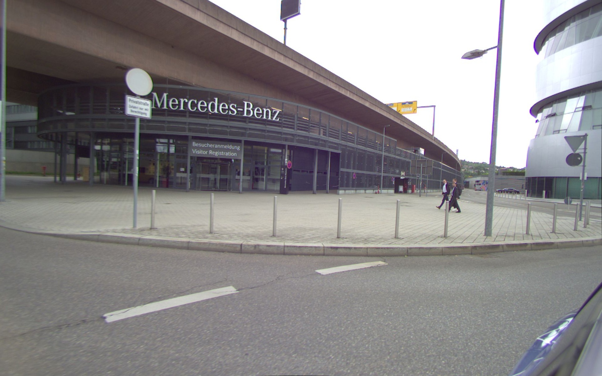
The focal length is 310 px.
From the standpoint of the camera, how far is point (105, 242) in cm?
643

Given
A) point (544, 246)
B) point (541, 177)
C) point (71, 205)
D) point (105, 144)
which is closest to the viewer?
point (544, 246)

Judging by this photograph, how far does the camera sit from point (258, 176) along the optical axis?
109 feet

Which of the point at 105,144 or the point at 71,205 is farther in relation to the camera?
the point at 105,144

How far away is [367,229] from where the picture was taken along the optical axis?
27.8ft

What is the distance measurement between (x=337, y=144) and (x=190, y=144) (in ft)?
45.7

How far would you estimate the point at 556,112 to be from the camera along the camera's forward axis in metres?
64.6

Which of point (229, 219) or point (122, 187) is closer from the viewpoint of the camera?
point (229, 219)

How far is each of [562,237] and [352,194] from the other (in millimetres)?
22809

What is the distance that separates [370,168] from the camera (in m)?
38.8

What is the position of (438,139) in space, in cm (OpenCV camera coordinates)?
(3158, -964, 6961)

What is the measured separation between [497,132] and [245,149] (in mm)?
21073

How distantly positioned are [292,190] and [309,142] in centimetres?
620

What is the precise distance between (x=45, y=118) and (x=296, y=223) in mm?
25803

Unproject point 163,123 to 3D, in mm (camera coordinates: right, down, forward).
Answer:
(-9353, -4082, 21772)

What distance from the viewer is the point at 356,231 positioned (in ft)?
26.7

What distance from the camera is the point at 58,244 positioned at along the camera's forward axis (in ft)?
20.1

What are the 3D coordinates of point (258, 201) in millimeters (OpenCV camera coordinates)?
(-2170, 940, 17448)

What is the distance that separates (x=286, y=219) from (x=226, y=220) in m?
1.97

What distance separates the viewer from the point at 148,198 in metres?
16.7

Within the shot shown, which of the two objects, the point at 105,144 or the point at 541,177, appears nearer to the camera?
the point at 105,144

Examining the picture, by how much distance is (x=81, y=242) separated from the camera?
6434mm

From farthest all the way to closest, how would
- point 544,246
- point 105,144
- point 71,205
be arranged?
point 105,144, point 71,205, point 544,246
